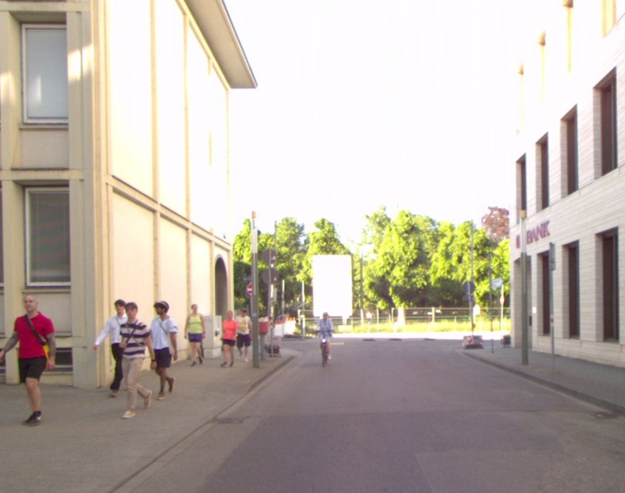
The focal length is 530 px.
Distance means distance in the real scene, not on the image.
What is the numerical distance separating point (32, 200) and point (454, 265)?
40.6 meters

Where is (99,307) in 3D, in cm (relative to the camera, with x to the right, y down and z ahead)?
(-411, 127, 1110)

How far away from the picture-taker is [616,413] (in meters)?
7.83

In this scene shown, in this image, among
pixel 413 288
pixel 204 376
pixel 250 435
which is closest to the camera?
pixel 250 435

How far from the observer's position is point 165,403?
33.5ft

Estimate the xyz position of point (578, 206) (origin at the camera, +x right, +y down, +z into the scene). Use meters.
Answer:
(8.04, -1.19, 15.42)

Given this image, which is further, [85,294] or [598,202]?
[598,202]

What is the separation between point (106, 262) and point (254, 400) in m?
4.11

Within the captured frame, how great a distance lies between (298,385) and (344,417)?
13.8 feet

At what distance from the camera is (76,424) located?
8.50 m

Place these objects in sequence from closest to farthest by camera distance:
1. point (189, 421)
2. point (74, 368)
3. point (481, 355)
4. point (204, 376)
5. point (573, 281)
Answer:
1. point (189, 421)
2. point (74, 368)
3. point (204, 376)
4. point (573, 281)
5. point (481, 355)

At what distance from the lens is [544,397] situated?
10003 millimetres

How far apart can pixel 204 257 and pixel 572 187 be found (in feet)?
40.7

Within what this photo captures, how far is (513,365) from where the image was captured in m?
14.9

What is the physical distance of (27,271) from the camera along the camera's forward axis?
11550 millimetres

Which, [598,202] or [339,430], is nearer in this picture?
[339,430]

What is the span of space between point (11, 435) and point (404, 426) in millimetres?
5484

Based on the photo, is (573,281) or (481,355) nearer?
(573,281)

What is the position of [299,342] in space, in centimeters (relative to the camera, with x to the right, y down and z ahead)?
(-53, 566, 3081)

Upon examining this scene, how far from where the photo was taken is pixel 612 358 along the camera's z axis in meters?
12.8

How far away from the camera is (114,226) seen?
39.8ft

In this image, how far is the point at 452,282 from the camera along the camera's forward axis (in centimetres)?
5300

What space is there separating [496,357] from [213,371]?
936 cm
